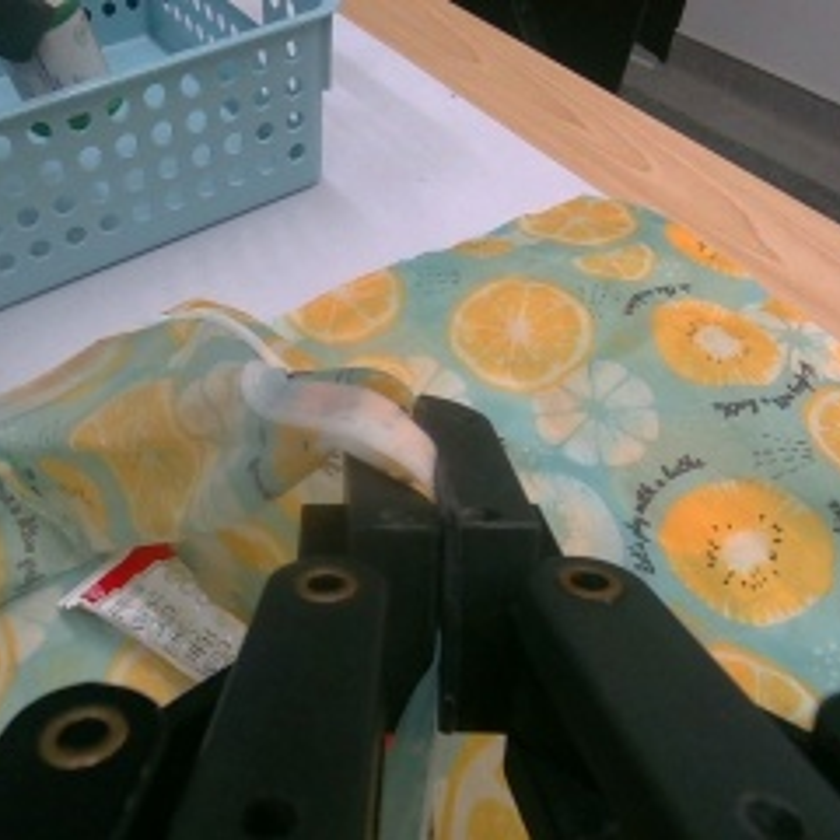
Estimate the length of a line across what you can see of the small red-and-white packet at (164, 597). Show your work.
Actual span ≈ 2.3 cm
Endpoints: (140, 643), (182, 566)
Apparent span = √((182 - 140)² + (643 - 566)²) = 88 px
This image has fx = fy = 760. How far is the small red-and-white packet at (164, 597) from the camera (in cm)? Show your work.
Distance = focal length · actual span / apparent span = 760 · 2.3 / 88 = 19.9 cm
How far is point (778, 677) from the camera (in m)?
0.207
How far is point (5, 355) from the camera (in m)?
0.298
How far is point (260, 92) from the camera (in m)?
0.306
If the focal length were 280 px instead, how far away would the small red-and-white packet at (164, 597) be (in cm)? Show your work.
Distance = focal length · actual span / apparent span = 280 · 2.3 / 88 = 7.3 cm
